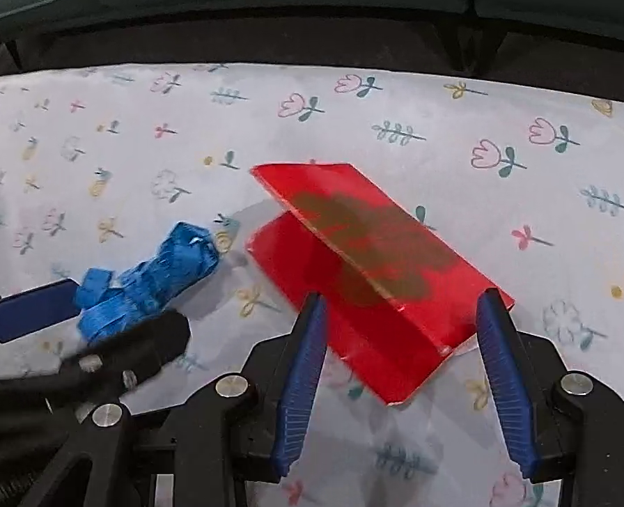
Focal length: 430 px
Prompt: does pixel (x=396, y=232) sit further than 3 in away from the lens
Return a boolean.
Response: true

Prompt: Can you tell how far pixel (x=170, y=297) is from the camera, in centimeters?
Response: About 17.7 cm from the camera.

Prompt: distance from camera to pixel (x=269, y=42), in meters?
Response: Approximately 0.783 m.

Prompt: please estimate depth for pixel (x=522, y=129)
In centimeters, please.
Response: It's about 17.0 cm away.

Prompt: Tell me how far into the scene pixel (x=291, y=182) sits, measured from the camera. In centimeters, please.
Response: It's roughly 15.1 cm from the lens.

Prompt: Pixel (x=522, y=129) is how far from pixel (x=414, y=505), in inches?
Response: approx 6.4 in

